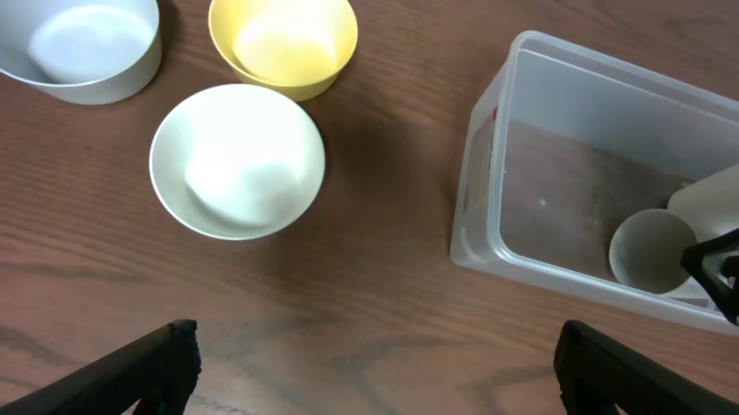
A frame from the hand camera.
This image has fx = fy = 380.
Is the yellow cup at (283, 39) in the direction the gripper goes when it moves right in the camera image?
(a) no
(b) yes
(a) no
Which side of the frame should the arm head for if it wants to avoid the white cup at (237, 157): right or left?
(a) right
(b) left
(a) right
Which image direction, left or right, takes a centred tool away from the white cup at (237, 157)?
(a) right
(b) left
(a) right
